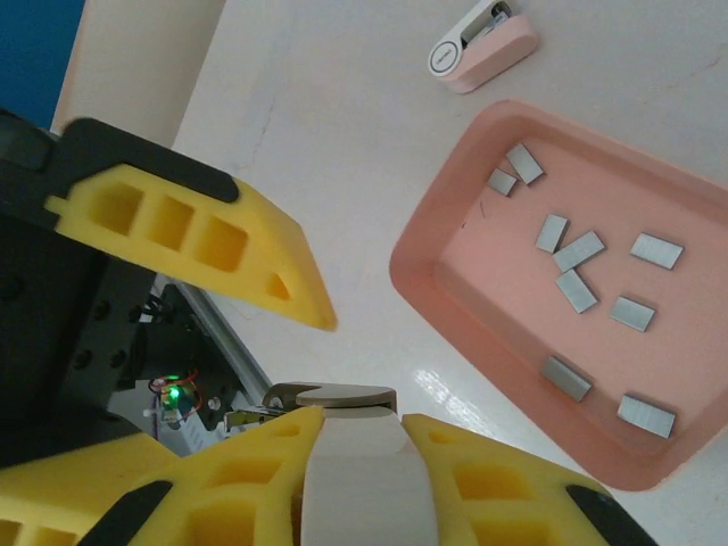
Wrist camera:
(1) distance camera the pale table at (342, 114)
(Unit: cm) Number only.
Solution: 40
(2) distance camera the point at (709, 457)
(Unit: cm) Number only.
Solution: 20
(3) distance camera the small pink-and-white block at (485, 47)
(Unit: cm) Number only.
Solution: 28
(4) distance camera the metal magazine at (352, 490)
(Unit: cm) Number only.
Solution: 5
